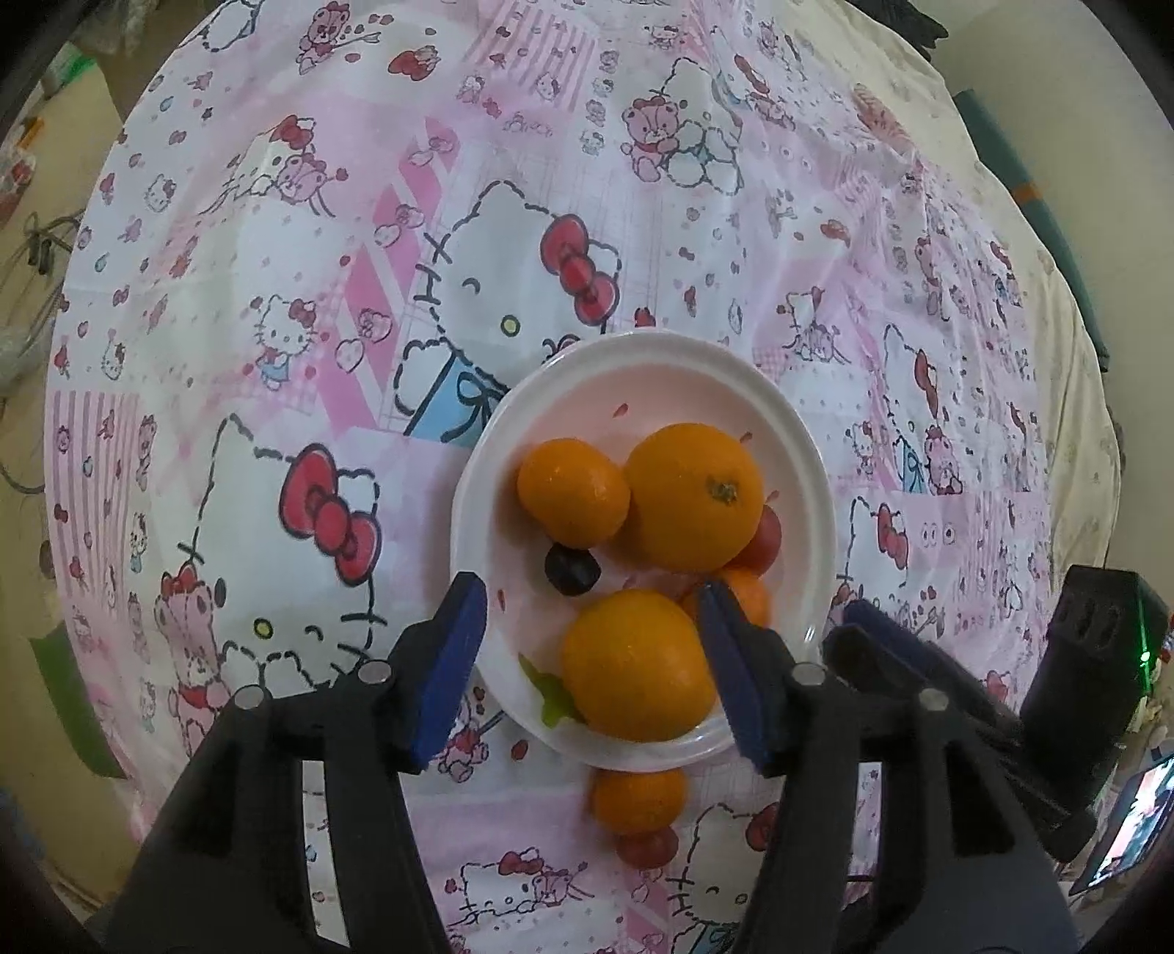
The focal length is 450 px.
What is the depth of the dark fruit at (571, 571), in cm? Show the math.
True span ≈ 2.3 cm
Opposite edges: (544, 565), (598, 578)
Span in pixels = √((598 - 544)² + (578 - 565)²) = 56 px
Distance from the camera = focal length · true span / span in pixels = 450 · 2.3 / 56 = 18.5 cm
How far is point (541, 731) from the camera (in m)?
0.151
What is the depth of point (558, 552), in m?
0.176
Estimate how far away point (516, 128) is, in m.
0.195
